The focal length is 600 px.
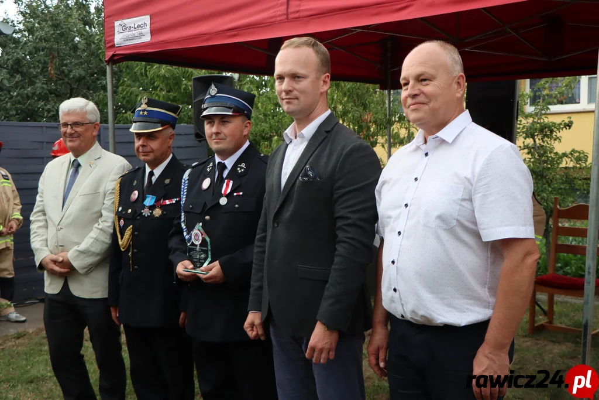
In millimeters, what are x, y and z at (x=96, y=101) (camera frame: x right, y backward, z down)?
(-4239, -12422, -2050)

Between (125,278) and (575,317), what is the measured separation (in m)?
4.75

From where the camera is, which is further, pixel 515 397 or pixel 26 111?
pixel 26 111

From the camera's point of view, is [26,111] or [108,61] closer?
[108,61]

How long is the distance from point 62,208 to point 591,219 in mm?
2787

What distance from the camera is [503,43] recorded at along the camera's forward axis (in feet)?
17.2

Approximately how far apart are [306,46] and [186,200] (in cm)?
109

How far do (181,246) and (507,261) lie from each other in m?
1.73

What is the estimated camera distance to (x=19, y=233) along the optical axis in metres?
6.87

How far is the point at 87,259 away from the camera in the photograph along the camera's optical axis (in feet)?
10.9

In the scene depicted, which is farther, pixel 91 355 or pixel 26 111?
pixel 26 111

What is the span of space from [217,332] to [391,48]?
3847mm

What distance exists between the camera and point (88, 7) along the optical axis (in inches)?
539

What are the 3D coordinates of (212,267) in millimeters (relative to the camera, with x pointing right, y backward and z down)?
(-411, -2801, 316)

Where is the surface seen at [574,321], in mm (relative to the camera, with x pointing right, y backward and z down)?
(2727, -5902, 1200)

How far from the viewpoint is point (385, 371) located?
2262mm

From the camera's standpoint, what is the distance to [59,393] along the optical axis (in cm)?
417

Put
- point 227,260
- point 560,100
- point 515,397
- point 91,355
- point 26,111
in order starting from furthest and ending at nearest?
1. point 26,111
2. point 560,100
3. point 91,355
4. point 515,397
5. point 227,260

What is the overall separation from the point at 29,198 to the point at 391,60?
443 cm

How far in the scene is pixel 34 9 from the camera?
12.8 meters

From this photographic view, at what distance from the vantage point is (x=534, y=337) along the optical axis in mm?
5402

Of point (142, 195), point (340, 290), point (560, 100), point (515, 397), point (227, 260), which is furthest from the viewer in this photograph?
point (560, 100)

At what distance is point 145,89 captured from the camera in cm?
1076
